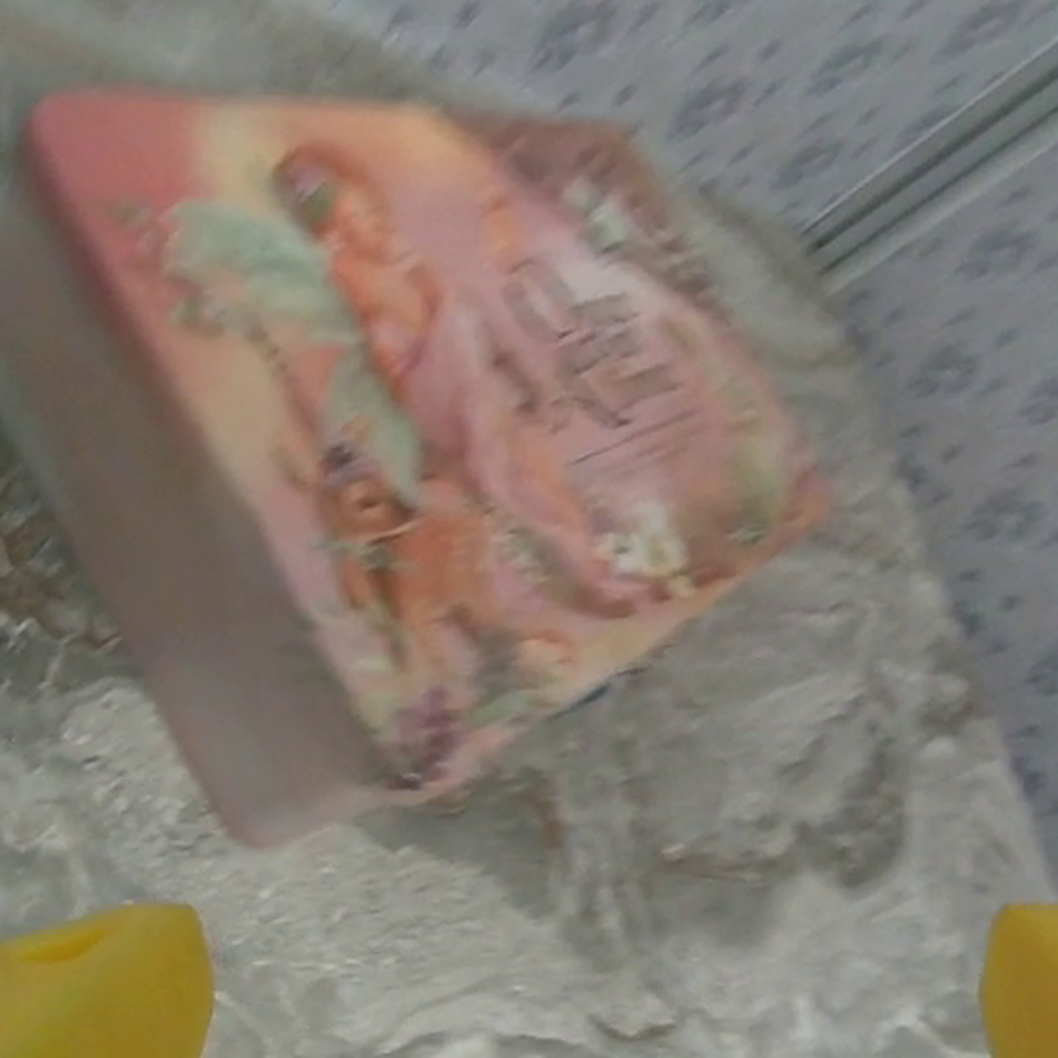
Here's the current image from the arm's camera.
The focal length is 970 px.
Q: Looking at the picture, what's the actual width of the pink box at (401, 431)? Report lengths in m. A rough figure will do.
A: approx. 0.18 meters
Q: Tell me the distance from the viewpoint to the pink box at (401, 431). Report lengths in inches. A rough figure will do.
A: approx. 10 inches
